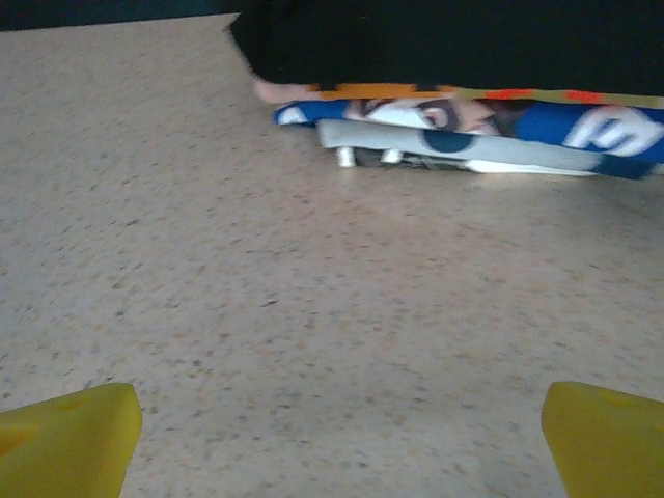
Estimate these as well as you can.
Operator: Would the cloth at x=630, y=132 remain out ahead of the end effector after it moves 5.3 centimeters forward? Reply YES or NO.
Robot: YES
Operator: Checking: how far is the fabric at x=596, y=47 from my camera right now?
Robot: 14.7 centimeters
Operator: Up or down relative to the camera picture to get the arm pointing at the cloth at x=630, y=132?
Robot: Up
Operator: Please tell me how far I should go up or down in the gripper's frame to center on the fabric at x=596, y=47.
Robot: 7.5 centimeters up
